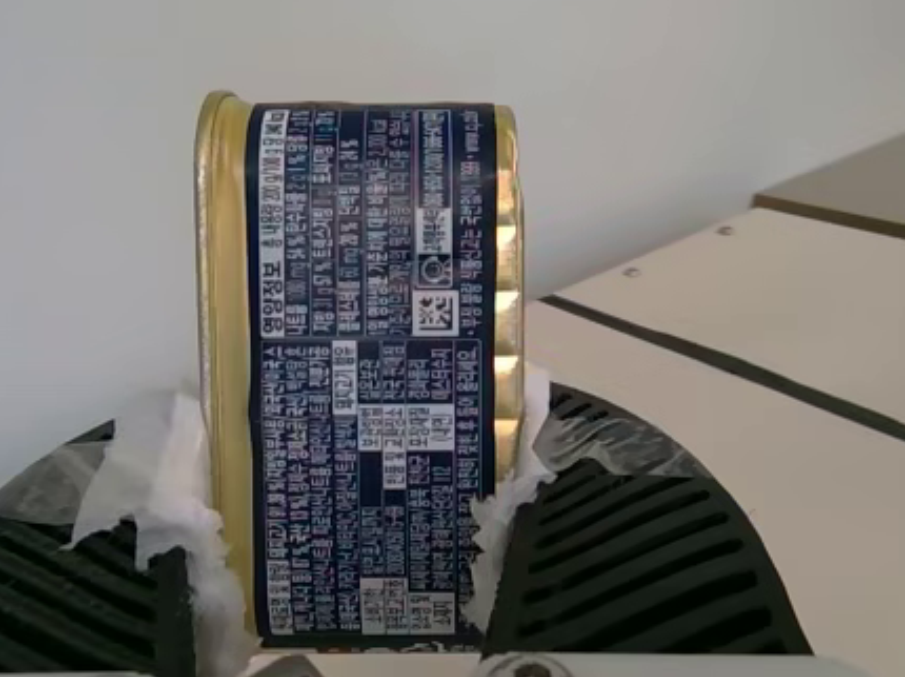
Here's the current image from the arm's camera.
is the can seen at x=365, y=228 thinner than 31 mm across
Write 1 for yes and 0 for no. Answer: 0
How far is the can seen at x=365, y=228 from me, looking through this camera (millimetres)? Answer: 113
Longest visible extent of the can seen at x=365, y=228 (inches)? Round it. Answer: 3
